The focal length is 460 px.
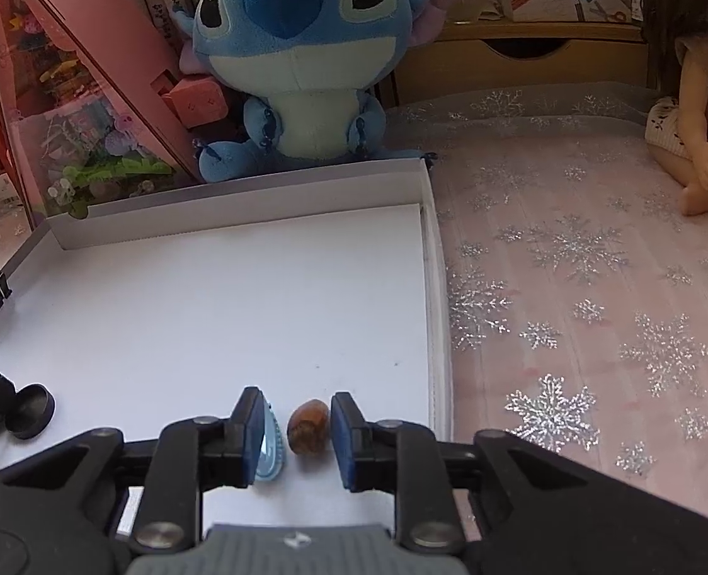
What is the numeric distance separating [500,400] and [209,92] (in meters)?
0.28

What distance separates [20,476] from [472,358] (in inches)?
7.07

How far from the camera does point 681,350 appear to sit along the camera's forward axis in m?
0.18

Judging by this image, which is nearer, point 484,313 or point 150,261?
point 484,313

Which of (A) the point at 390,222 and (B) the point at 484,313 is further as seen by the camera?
(A) the point at 390,222

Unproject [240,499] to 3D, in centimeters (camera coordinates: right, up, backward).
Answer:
(-4.2, -8.3, -16.6)

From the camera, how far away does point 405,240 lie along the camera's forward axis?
26.6 cm

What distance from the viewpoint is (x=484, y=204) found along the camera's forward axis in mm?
285

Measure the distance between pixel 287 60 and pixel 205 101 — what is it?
0.09m

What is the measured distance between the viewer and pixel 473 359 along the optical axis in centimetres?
20.3

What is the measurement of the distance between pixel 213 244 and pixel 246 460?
0.23 metres

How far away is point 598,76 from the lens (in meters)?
0.33

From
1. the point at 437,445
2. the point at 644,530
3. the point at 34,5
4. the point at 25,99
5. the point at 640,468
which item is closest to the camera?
the point at 644,530

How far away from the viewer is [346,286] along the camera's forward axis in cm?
24.6

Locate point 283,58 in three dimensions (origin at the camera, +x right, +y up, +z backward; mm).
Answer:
(-39, 136, -254)

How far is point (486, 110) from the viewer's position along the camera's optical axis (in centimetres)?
35.1

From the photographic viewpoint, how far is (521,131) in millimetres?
337

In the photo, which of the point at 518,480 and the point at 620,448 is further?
the point at 620,448

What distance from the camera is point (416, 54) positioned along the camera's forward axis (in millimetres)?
347

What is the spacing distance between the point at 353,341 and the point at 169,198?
175 mm

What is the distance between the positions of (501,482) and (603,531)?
2.1 cm

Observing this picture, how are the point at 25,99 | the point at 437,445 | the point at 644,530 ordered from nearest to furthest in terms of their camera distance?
1. the point at 644,530
2. the point at 437,445
3. the point at 25,99

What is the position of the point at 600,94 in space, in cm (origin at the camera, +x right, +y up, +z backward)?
(21.3, 16.0, -33.4)
